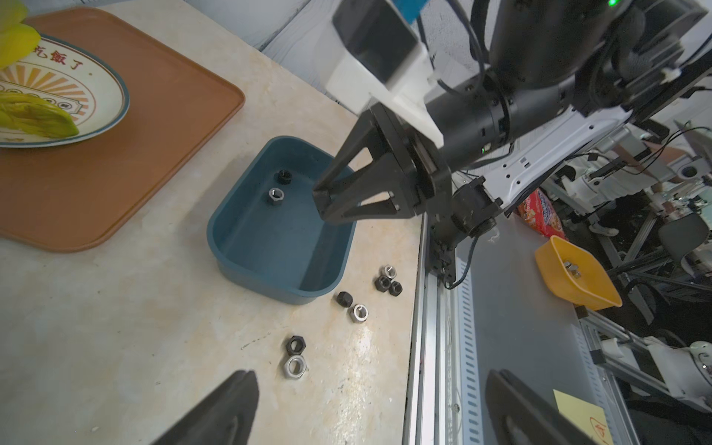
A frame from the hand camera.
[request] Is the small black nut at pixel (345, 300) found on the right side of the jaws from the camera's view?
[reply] no
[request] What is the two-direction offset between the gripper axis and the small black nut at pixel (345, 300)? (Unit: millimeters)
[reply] Left by 27 mm, down by 149 mm.
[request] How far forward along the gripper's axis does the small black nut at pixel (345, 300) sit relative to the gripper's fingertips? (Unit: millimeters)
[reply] 216 mm.
